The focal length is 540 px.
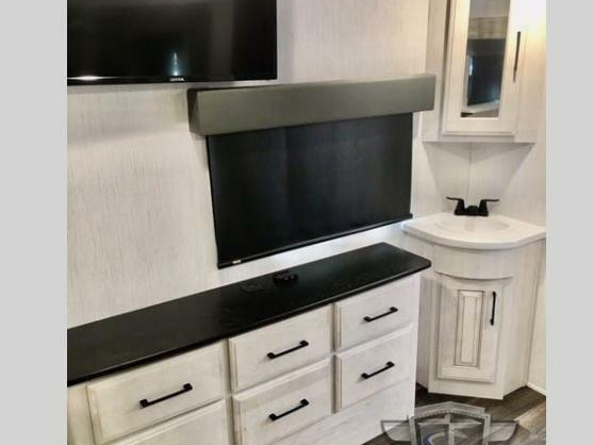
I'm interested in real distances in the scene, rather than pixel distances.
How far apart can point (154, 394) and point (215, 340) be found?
262 mm

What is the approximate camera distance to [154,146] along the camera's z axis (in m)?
1.97

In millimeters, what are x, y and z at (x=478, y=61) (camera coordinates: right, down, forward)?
(845, -749, 2517)

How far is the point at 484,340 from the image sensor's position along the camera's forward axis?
8.68 feet

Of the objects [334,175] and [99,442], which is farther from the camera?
[334,175]

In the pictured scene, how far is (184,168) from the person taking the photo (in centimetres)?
205

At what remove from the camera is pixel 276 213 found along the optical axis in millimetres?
2281

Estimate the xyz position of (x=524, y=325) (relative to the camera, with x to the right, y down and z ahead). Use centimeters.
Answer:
(115, 52, 274)

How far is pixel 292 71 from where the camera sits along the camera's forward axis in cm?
221

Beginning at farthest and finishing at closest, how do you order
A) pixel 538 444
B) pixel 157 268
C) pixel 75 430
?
pixel 538 444 → pixel 157 268 → pixel 75 430

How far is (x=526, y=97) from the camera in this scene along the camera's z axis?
248 cm

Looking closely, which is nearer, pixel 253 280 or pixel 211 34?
pixel 211 34

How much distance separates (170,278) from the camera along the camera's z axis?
213 cm

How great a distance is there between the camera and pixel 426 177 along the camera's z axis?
275 centimetres

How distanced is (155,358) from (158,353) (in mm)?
17

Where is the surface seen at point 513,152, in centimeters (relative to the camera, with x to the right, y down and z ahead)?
(106, -34, 265)

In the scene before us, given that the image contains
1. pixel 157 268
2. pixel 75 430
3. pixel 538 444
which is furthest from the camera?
pixel 538 444

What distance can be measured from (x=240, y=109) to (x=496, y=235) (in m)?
1.37

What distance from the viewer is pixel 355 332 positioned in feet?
7.40

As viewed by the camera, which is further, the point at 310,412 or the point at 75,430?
the point at 310,412

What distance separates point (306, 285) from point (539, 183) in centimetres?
124

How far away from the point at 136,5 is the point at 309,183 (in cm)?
98

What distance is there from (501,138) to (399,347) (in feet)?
3.60
